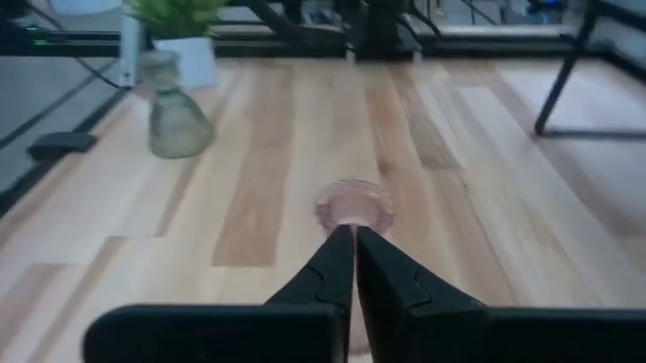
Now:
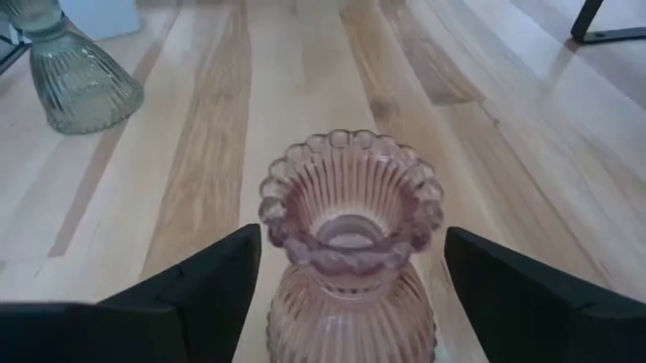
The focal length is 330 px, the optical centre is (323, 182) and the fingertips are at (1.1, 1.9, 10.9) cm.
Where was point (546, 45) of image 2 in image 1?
[514, 135]
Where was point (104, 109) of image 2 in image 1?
[188, 142]
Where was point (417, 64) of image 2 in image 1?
[417, 137]
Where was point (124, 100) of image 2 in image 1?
[201, 138]
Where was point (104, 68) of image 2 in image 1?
[194, 115]
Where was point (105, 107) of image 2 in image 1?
[189, 141]
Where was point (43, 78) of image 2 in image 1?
[156, 117]
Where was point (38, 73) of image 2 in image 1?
[154, 114]
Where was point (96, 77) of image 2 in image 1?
[188, 120]
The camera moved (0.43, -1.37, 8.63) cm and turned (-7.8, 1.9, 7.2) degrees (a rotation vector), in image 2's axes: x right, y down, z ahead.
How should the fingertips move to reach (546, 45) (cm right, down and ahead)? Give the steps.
Match in image 1: (514, 135)
Lens distortion: small
Corrected for the turn = (514, 135) rotated by (7.8, -1.9, -7.2) degrees = (496, 66)
Disparity in x = 496 − 546 = -50 px
Pixels from centre = 496 − 323 = 173 px
Depth = (focal length × move right − pixels from centre × move ahead) ÷ disparity = (330 × 0.43 − 173 × 8.63) ÷ (-50) = (141.9 − 1492.99) ÷ (-50) = -1351.09 ÷ (-50) = 27.0 cm
Right of the camera ≈ 18.5 cm
Down from the camera ≈ -11.4 cm
From the fingertips = (right, down, depth) − fingertips = (18.5, -11.4, 27.0) − (1.1, 1.9, 10.9) = (17.4, -13.3, 16.1) cm
Between the fingers? no
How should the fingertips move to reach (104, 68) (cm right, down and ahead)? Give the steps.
Match in image 1: (194, 115)
Lens distortion: small
Corrected for the turn = (194, 115) rotated by (7.8, -1.9, -7.2) degrees = (166, 84)
Disparity in x = 166 − 104 = 62 px
Pixels from centre = 166 − 323 = -157 px
Depth = (focal length × move right − pixels from centre × move ahead) ÷ disparity = (330 × 0.43 − (-157) × 8.63) ÷ 62 = (141.9 − (-1354.91)) ÷ 62 = 1496.81 ÷ 62 = 24.1 cm
Right of the camera ≈ -16.3 cm
Down from the camera ≈ -8.5 cm
From the fingertips = (right, down, depth) − fingertips = (-16.3, -8.5, 24.1) − (1.1, 1.9, 10.9) = (-17.4, -10.4, 13.2) cm
Between the fingers? no
